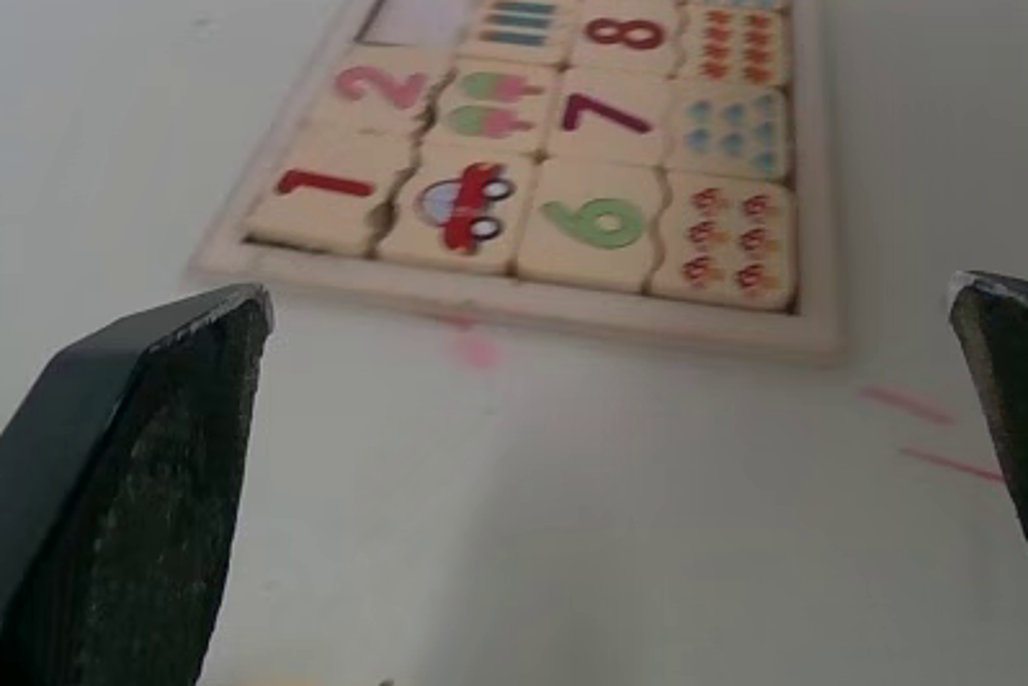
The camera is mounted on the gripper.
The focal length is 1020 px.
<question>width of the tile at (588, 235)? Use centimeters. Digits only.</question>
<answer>2.6</answer>
